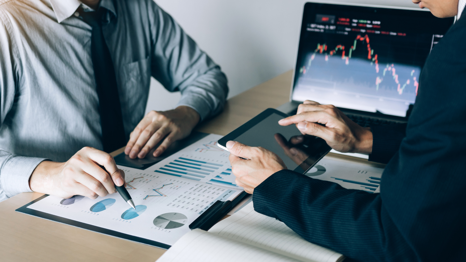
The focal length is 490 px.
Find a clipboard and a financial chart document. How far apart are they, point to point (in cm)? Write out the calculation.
Clipboard: pixel (197, 223), depth ≈ 56.3 cm
Financial chart document: pixel (158, 195), depth ≈ 62.5 cm
Difference across the image ≈ 5.9 cm
Depth difference = 62.5 - 56.3 = 6.2 cm
Straight-line distance = √(difference across the image² + depth difference²) = √(5.9² + 6.2²) = 8.6 cm
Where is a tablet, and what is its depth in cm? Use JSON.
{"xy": [279, 141], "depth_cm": 69.2}
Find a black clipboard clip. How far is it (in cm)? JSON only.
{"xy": [216, 212], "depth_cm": 58.1}
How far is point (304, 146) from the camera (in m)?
0.693
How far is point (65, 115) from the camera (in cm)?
81.3
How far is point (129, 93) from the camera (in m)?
0.977
